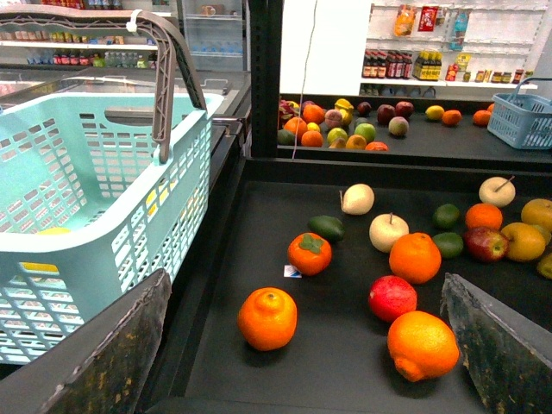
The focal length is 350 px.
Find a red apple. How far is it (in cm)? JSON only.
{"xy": [486, 243], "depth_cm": 71.9}
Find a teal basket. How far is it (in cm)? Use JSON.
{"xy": [81, 172], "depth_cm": 56.7}
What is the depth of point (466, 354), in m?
0.09
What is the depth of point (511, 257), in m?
0.74
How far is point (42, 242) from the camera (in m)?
0.21
